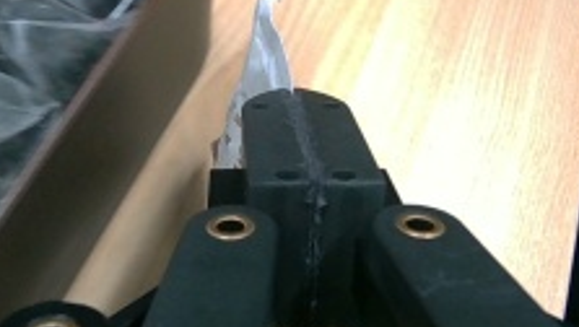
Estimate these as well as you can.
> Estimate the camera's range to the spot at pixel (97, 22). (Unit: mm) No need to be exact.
126 mm.
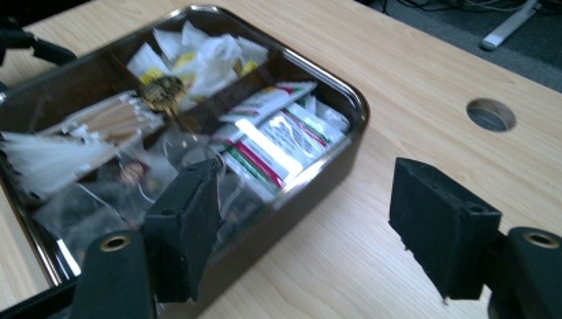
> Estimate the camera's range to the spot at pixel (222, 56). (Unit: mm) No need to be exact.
306 mm.
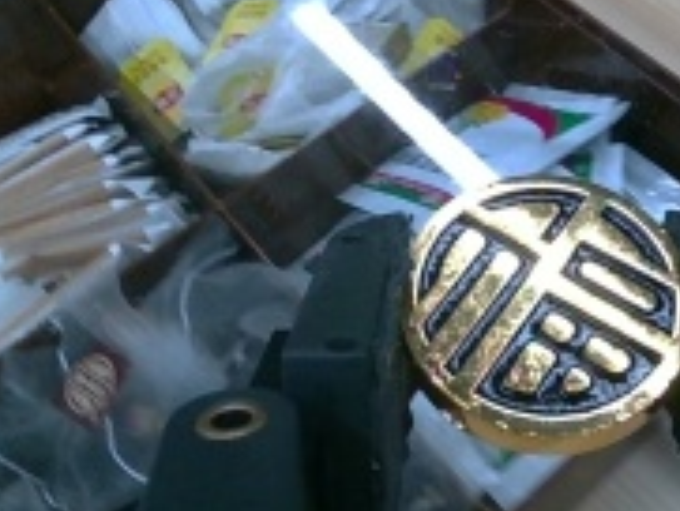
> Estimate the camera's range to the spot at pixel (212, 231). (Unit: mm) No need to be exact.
250 mm.
